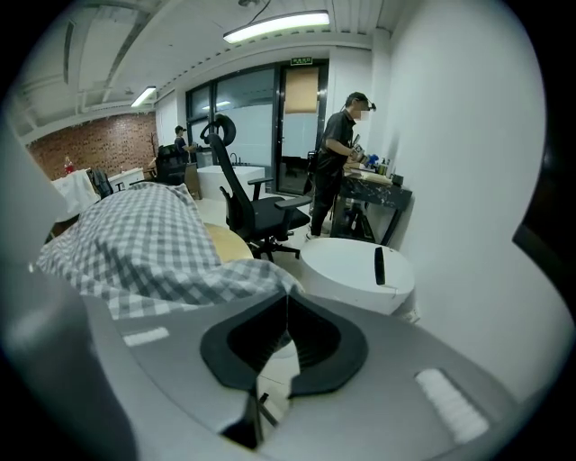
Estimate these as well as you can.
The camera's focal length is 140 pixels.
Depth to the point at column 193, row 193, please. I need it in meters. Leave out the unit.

2.383

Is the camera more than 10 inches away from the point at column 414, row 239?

yes

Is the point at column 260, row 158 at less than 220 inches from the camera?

yes

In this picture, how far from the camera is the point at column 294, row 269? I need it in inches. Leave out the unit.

48.4

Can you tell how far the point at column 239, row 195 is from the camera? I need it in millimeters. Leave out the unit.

695

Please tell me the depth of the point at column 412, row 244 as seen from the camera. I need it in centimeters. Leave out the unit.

65.6

